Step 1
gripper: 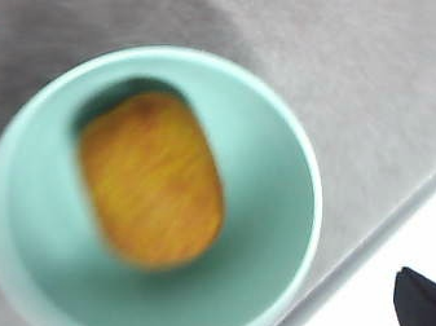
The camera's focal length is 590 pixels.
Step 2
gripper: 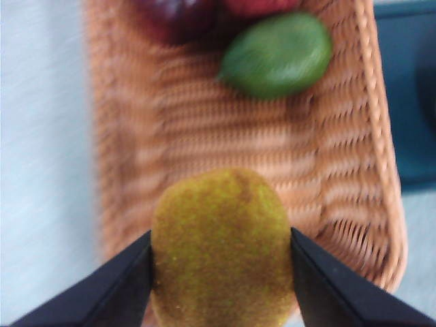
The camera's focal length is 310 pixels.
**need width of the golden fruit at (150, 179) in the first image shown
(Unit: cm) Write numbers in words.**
five centimetres

